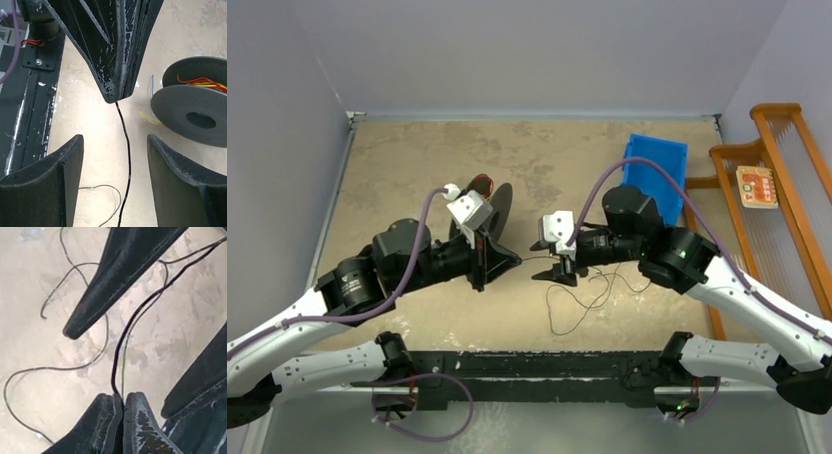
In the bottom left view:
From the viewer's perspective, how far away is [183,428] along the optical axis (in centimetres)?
49.8

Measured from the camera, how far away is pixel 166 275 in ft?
1.892

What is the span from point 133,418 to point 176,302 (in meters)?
0.460

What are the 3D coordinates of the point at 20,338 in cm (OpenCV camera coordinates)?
(-9.4, -0.3, 48.6)

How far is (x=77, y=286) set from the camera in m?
0.532

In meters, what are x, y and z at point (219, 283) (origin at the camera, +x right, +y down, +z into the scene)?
(0.140, -0.074, 0.600)

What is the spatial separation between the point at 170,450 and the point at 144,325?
445 millimetres

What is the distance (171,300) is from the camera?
0.565m

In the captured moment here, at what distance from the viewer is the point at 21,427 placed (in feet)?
1.483

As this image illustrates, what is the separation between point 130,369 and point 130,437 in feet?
1.337

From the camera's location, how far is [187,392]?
178 mm

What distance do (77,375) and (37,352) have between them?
0.047 metres

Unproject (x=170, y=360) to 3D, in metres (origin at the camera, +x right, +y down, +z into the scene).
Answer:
(0.065, 0.022, 0.531)

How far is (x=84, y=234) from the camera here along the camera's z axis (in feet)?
1.842

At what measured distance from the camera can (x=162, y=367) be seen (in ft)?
1.720

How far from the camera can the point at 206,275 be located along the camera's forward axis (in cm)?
59.8
